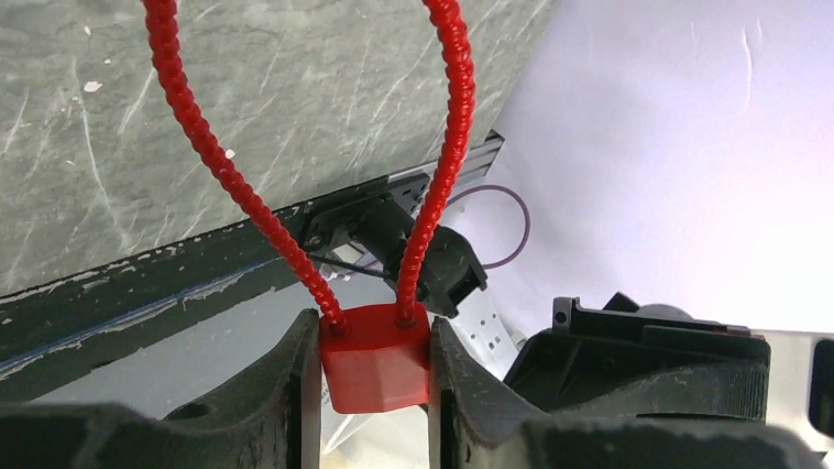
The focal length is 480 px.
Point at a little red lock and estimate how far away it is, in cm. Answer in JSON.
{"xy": [375, 358], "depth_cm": 13.4}
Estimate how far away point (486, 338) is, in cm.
51.6
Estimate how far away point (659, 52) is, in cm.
56.3
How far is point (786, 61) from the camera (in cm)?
49.5
